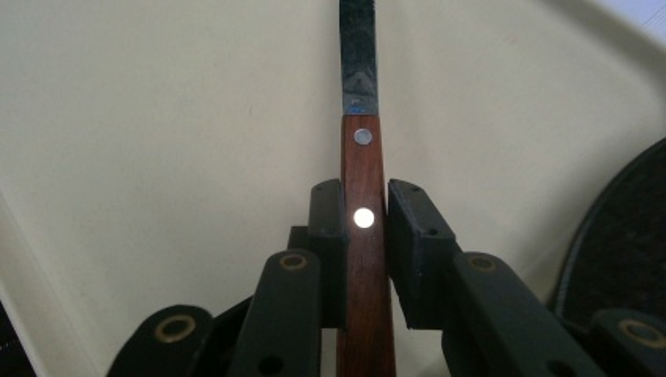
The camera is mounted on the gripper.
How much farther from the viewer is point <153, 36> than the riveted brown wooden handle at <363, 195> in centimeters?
8.2 cm

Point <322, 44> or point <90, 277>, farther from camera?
Point <322, 44>

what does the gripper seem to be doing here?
Looks like it's picking up or setting down a utensil on a pale surface.

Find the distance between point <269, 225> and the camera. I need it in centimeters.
14.2 cm

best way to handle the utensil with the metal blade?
grip the handle, keep clear of the blade

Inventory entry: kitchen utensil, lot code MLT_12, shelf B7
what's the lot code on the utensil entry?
The lot code is MLT_12.

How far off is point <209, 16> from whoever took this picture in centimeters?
17.8 cm

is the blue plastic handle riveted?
riveted yes, but it's brown wood

